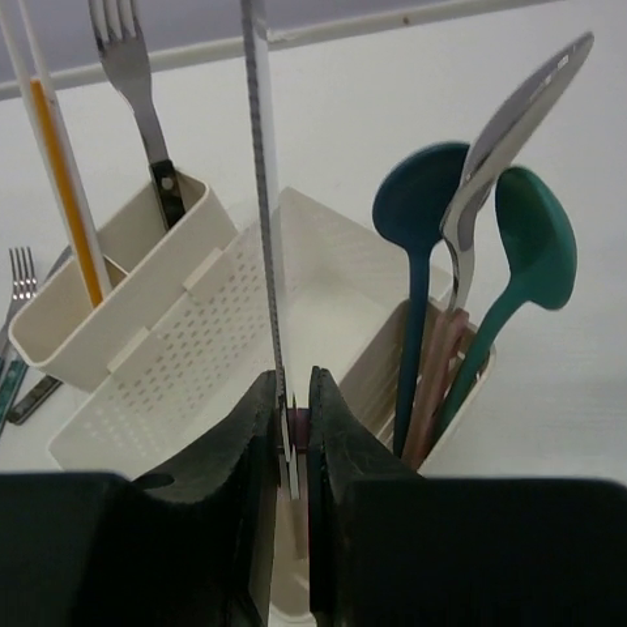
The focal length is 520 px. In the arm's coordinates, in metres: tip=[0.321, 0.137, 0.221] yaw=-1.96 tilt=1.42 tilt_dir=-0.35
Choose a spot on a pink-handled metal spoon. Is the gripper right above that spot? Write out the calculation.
Pink-handled metal spoon: pixel (508, 118)
Spot straight below the gripper: (388, 508)
Offset right in the picture ≈ 0.066 m
Offset up in the picture ≈ 0.047 m
Picture right, in the arm's axes = (cos(yaw), sin(yaw)) = (cos(-1.96), sin(-1.96)) = (-0.379, -0.925)
Picture up, in the arm's axes = (-sin(yaw), cos(yaw)) = (0.925, -0.379)
Move = offset right × picture right + offset up × picture up = 0.066 × (-0.379, -0.925) + 0.047 × (0.925, -0.379) = (0.018, -0.079) m
Target = tip + move = (0.321, 0.137) + (0.018, -0.079) = (0.339, 0.058) m
Distance to move = √(0.018² + (-0.079)²) = 0.081 m
Lined up (within 0.02 m)? 0.081 ≥ 0.02, so no
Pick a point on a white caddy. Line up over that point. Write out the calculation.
White caddy: pixel (157, 359)
Spot straight below the gripper: (388, 508)
Offset right in the picture ≈ -0.114 m
Offset up in the picture ≈ 0.072 m
Picture right, in the arm's axes = (cos(yaw), sin(yaw)) = (cos(-1.96), sin(-1.96)) = (-0.379, -0.925)
Picture up, in the arm's axes = (-sin(yaw), cos(yaw)) = (0.925, -0.379)
Move = offset right × picture right + offset up × picture up = -0.114 × (-0.379, -0.925) + 0.072 × (0.925, -0.379) = (0.110, 0.078) m
Target = tip + move = (0.321, 0.137) + (0.110, 0.078) = (0.431, 0.215) m
Distance to move = √(0.110² + 0.078²) = 0.135 m
Lined up before moving (within 0.02 m)? 0.135 ≥ 0.02, so no
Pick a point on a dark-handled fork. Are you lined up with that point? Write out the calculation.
Dark-handled fork: pixel (136, 79)
Spot straight below the gripper: (388, 508)
Offset right in the picture ≈ -0.086 m
Offset up in the picture ≈ 0.178 m
Picture right, in the arm's axes = (cos(yaw), sin(yaw)) = (cos(-1.96), sin(-1.96)) = (-0.379, -0.925)
Picture up, in the arm's axes = (-sin(yaw), cos(yaw)) = (0.925, -0.379)
Move = offset right × picture right + offset up × picture up = -0.086 × (-0.379, -0.925) + 0.178 × (0.925, -0.379) = (0.197, 0.012) m
Target = tip + move = (0.321, 0.137) + (0.197, 0.012) = (0.518, 0.149) m
Distance to move = √(0.197² + 0.012²) = 0.197 m
Lined up (within 0.02 m)? 0.197 ≥ 0.02, so no
